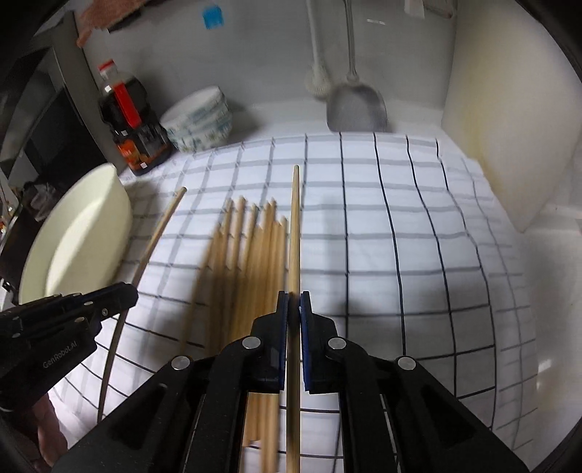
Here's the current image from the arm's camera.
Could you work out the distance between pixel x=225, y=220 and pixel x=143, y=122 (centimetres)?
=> About 28 centimeters.
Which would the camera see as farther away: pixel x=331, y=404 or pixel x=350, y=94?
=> Pixel x=350, y=94.
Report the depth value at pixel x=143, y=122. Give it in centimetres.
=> About 29 centimeters.
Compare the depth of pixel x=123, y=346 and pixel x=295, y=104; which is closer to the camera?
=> Pixel x=123, y=346.
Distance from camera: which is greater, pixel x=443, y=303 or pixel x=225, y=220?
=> Pixel x=225, y=220.
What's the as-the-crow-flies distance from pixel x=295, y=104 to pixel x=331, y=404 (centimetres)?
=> About 44 centimeters.
